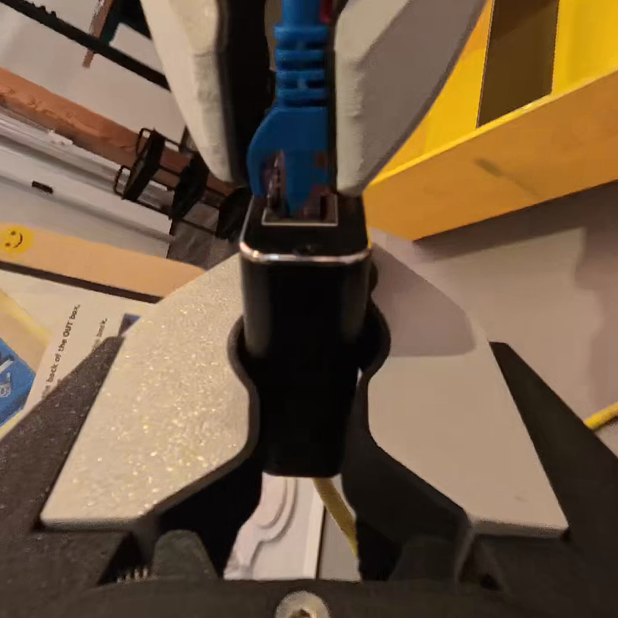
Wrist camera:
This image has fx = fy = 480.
- depth at the spot at pixel (166,202): 180.4 in
- depth at the black switch at (304,339): 3.3 in
- depth at the spot at pixel (358,263): 2.9 in
